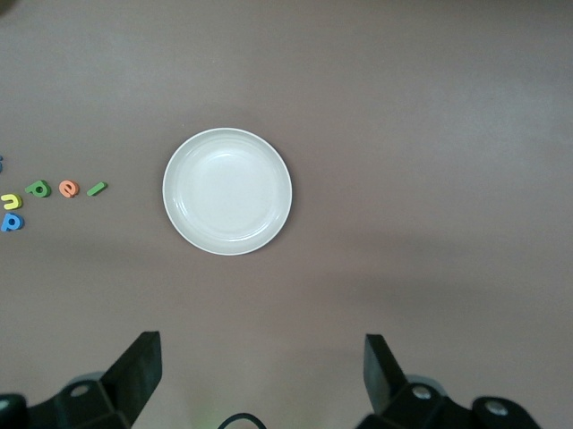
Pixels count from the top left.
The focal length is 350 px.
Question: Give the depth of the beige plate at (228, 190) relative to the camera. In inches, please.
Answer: 21.8

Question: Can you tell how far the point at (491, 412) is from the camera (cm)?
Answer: 9.4

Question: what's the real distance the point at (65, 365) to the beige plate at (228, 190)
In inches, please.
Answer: 17.4

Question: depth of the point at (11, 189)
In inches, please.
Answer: 21.8

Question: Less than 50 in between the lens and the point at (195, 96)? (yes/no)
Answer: yes

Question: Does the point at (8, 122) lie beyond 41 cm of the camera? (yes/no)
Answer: yes

